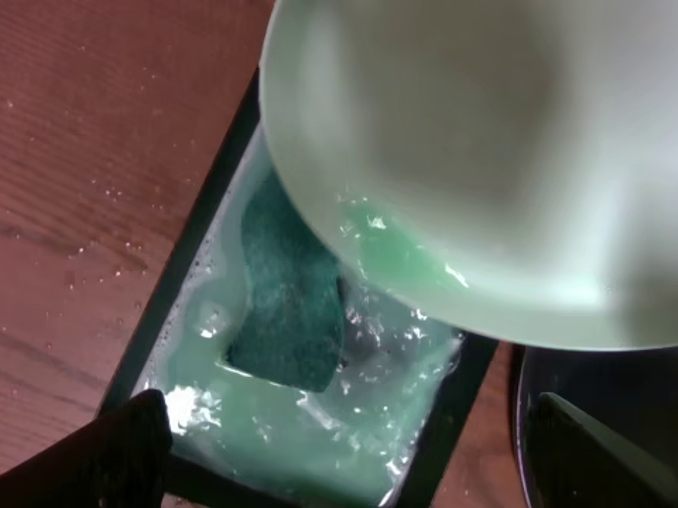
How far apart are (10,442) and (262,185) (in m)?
0.210

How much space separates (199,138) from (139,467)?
9.08 inches

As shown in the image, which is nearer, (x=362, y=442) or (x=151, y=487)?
(x=151, y=487)

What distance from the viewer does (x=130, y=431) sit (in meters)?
0.080

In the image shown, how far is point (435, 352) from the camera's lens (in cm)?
29.1

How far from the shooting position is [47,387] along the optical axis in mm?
271

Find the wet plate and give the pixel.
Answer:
[531,141]

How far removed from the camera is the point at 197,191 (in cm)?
28.1

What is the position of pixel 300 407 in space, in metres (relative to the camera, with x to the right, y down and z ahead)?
(-0.024, 0.094, 0.280)

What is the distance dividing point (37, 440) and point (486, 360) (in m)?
0.274

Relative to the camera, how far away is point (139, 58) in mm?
278

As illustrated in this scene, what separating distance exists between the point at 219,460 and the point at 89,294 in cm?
12.6

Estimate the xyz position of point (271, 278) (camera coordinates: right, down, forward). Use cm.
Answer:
(-4.0, 1.5, 27.8)

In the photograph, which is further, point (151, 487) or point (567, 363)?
point (567, 363)

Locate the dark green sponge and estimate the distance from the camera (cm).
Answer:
(293, 305), 28.0 cm

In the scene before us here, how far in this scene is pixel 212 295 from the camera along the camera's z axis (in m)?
0.273

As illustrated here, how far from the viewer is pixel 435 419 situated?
288 mm

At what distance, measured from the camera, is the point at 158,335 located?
0.880 feet
